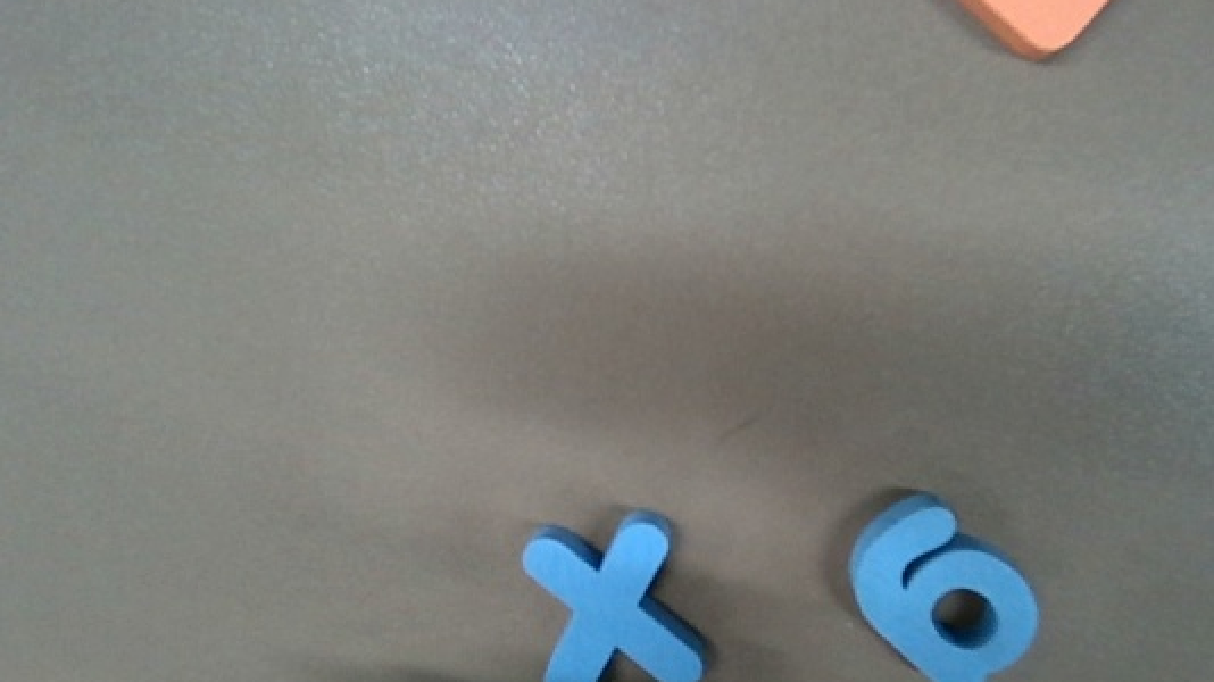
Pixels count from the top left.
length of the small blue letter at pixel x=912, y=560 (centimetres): 3.4
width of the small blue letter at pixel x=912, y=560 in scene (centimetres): 2.3
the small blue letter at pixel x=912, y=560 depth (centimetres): 15.2
